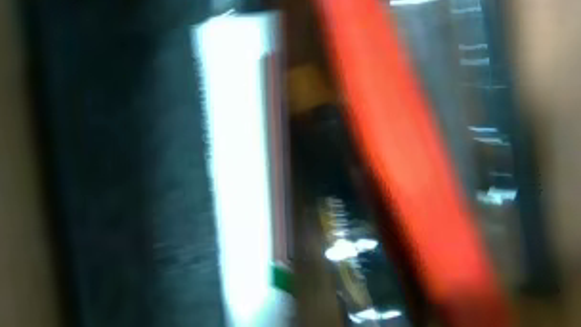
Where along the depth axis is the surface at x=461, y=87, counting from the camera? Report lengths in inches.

The camera is 6.2 in from the surface at x=461, y=87.

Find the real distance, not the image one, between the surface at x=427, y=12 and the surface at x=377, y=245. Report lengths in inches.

Close to 2.2 in.

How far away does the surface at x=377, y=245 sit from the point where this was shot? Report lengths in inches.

6.0 in or so.

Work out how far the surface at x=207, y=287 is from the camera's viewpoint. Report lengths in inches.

The depth is 5.8 in.

